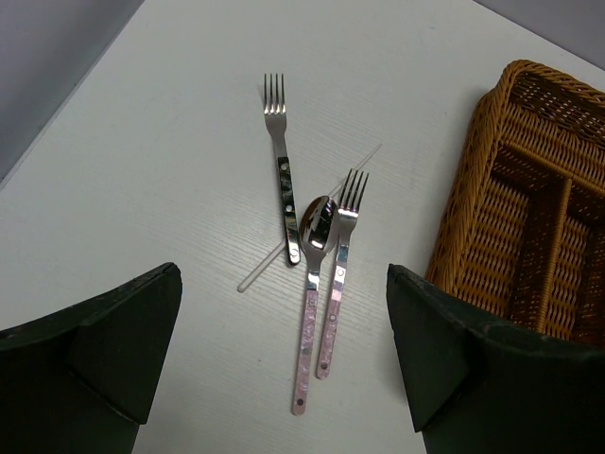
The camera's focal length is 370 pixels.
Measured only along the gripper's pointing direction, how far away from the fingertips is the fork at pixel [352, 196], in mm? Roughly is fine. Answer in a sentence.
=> Along where the gripper points, the separation between its tips and the fork at pixel [352, 196] is 207 mm.
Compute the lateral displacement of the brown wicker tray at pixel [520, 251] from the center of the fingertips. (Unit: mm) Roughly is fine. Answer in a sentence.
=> Seen from the wrist camera, the brown wicker tray is offset from the fingertips by 263 mm to the right.
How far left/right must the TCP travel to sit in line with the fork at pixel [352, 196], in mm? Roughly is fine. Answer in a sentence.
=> Taken left-right from the claw, the fork at pixel [352, 196] is located 66 mm to the right.
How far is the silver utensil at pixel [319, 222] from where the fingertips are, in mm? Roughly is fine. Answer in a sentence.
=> The gap from the gripper tips to the silver utensil at pixel [319, 222] is around 228 mm.
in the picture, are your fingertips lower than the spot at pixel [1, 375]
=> No.
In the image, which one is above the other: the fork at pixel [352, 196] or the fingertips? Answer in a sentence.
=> The fork at pixel [352, 196] appears above the fingertips in the image.
